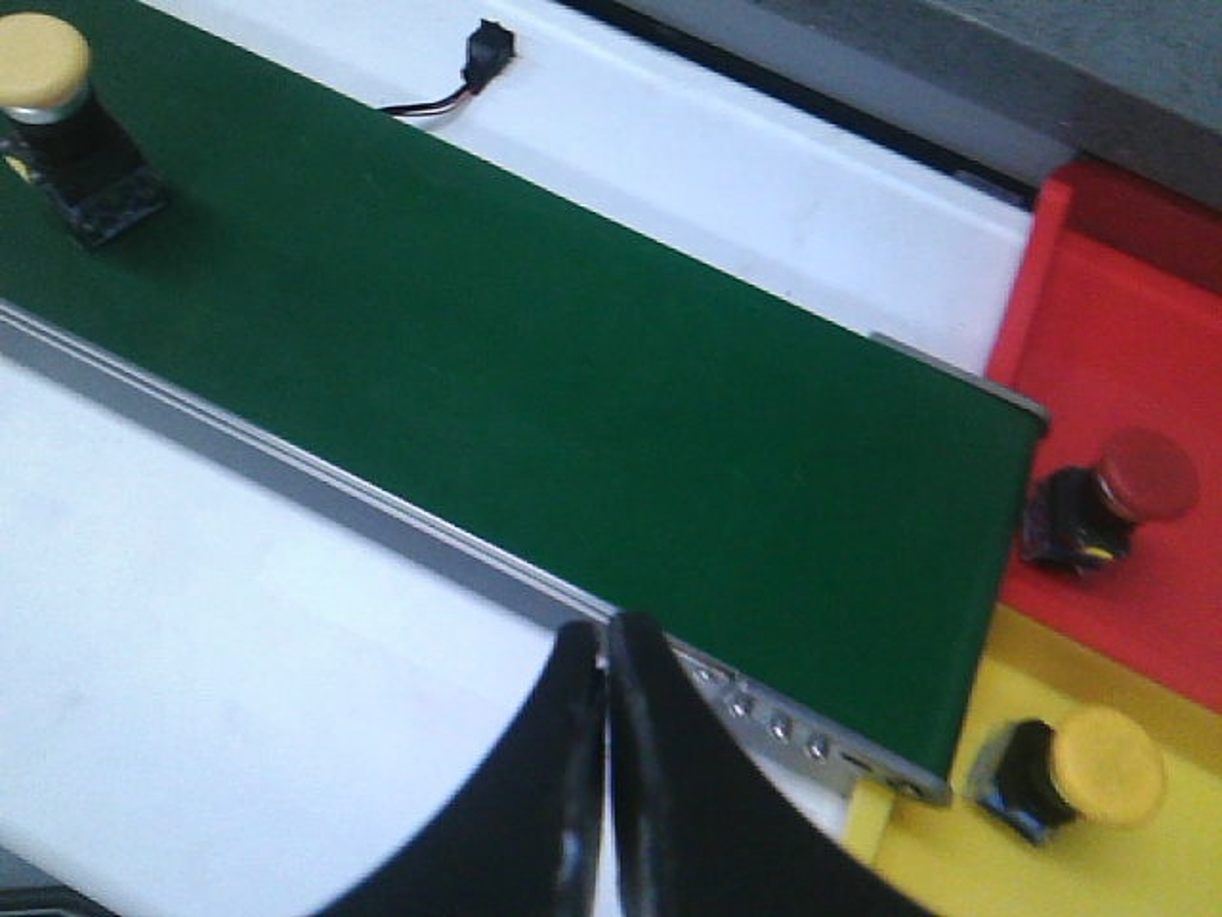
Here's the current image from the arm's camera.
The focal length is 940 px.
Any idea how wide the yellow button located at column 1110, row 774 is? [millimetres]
37 mm
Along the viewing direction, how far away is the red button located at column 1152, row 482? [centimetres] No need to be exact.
36 cm
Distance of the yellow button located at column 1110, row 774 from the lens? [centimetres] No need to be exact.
31 cm
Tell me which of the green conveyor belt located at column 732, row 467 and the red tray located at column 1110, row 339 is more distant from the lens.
the red tray
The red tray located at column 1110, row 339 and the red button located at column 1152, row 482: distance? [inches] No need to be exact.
6 in
